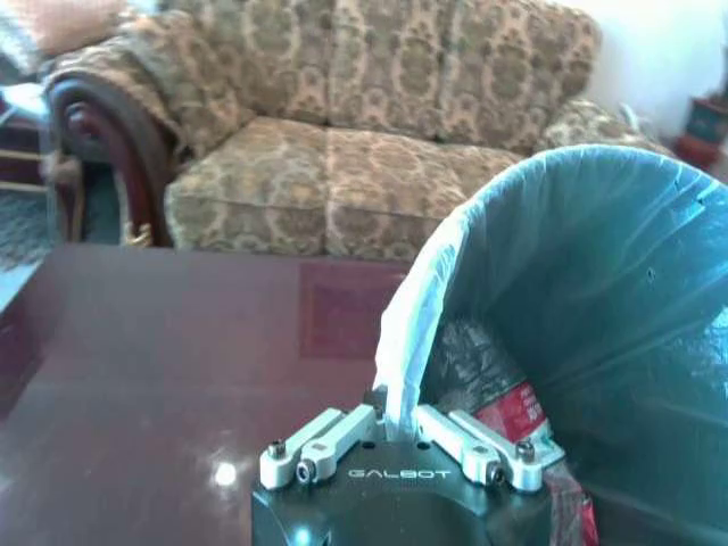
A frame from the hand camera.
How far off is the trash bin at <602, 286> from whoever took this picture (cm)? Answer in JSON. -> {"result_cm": 28.4}
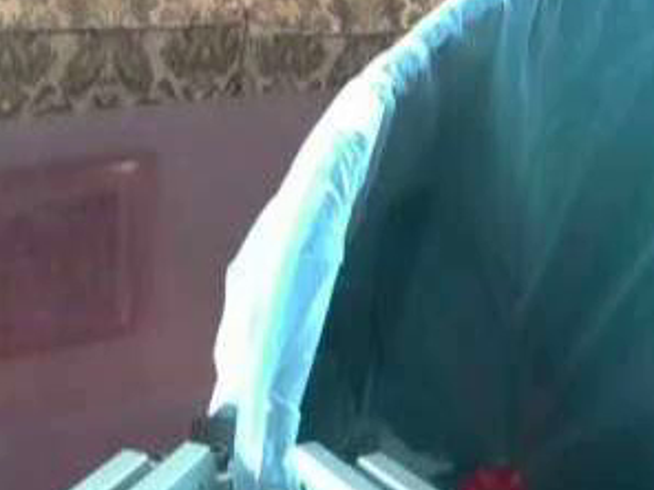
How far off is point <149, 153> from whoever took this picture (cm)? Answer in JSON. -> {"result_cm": 88.8}
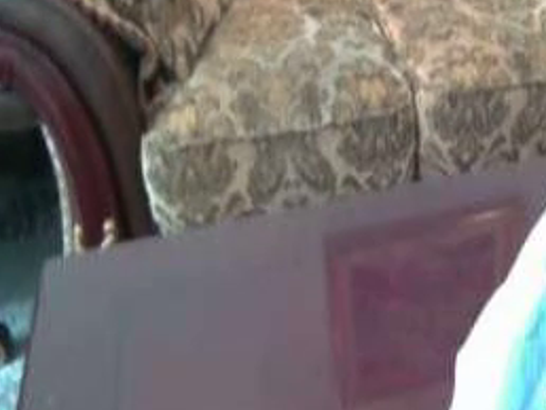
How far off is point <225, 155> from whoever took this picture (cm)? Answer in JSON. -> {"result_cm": 134.7}
